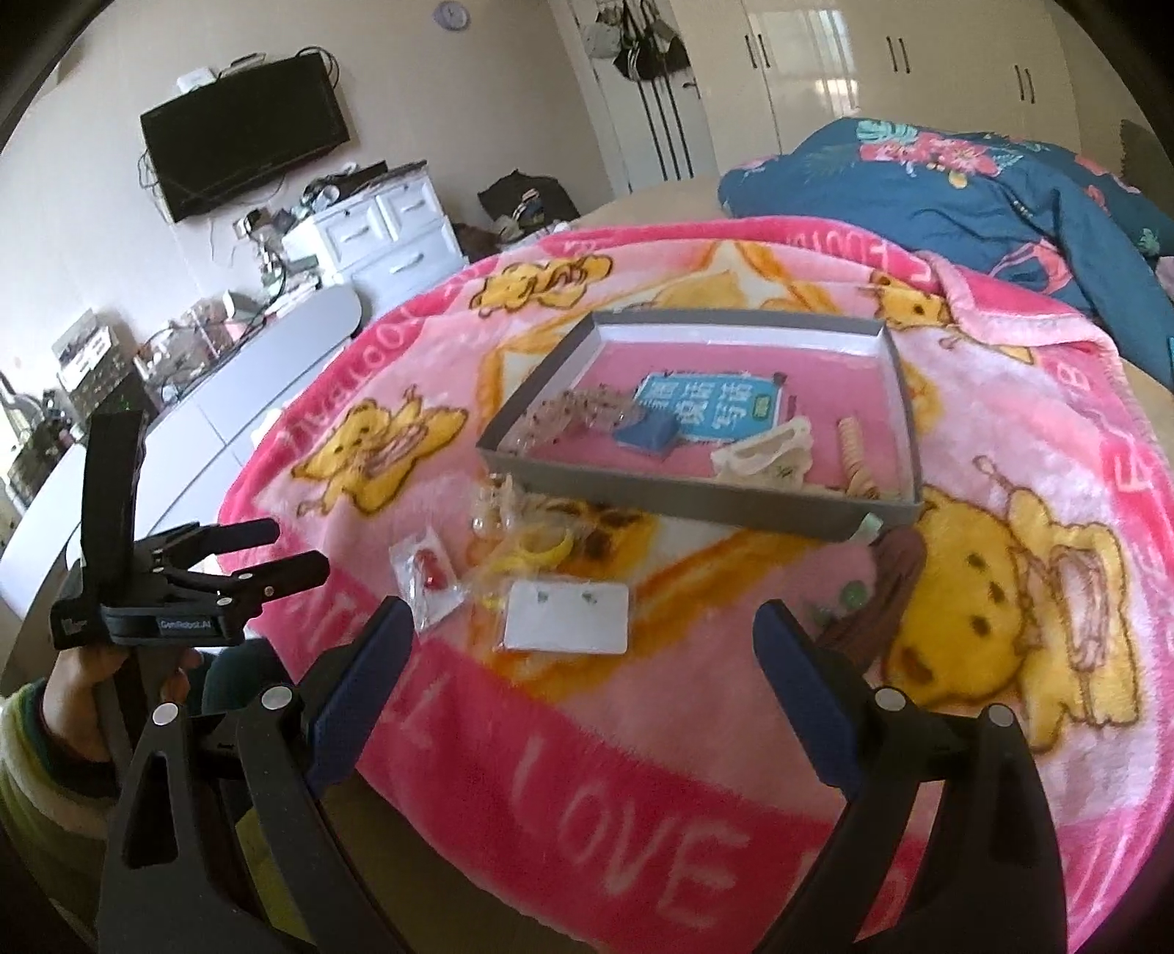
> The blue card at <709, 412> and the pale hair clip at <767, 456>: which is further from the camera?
the blue card
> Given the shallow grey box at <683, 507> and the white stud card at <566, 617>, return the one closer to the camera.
the white stud card
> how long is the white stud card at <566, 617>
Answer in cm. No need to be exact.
7 centimeters
